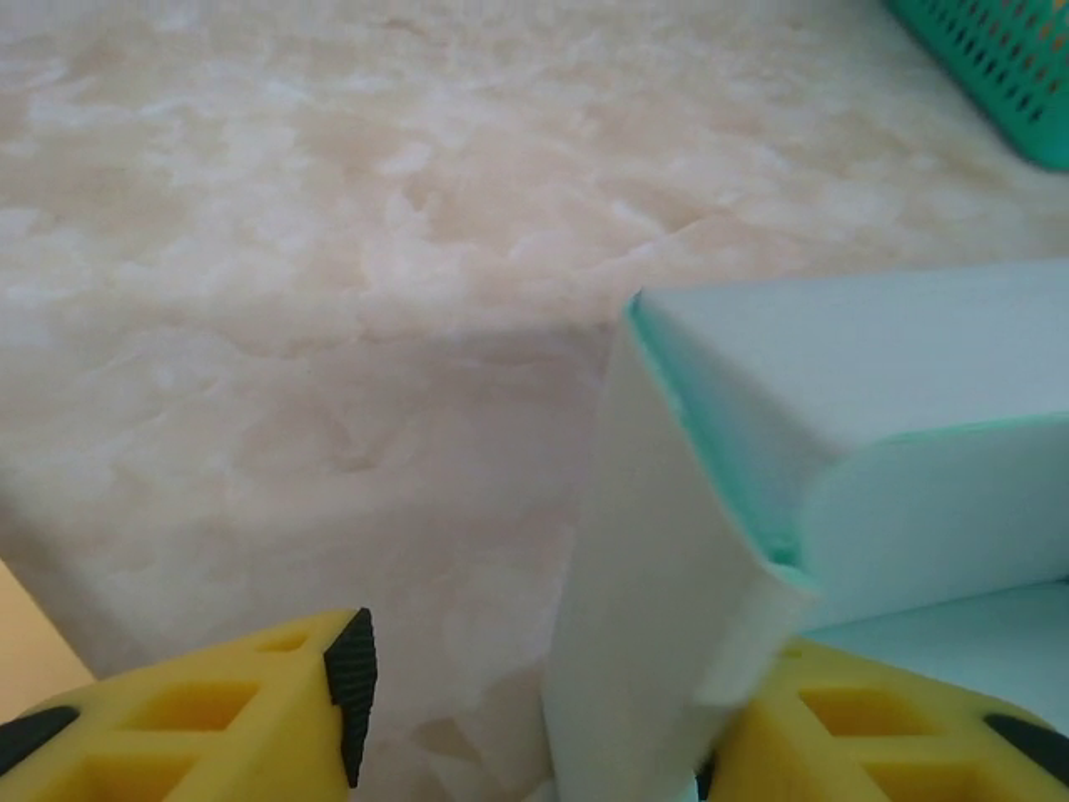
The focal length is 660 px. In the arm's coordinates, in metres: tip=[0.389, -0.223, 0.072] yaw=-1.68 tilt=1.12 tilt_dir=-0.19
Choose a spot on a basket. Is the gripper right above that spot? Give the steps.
Basket: pixel (1004, 49)
Going straight down, the gripper lands at: (480, 732)
Gap right in the image ~ 0.234 m
Gap up in the image ~ 0.302 m
Image right, in the arm's axes = (cos(yaw), sin(yaw)) = (cos(-1.68), sin(-1.68)) = (-0.109, -0.994)
Image up, in the arm's axes = (-sin(yaw), cos(yaw)) = (0.994, -0.109)
Move = gap right * image right + gap up * image up = 0.234 * (-0.109, -0.994) + 0.302 * (0.994, -0.109) = (0.275, -0.266) m
Goal = tip + move = (0.389, -0.223) + (0.275, -0.266) = (0.664, -0.489) m
Distance to move = sqrt(0.275**2 + (-0.266)**2) = 0.383 m
Lined up (within 0.02 m)? 0.383 >= 0.02, so no
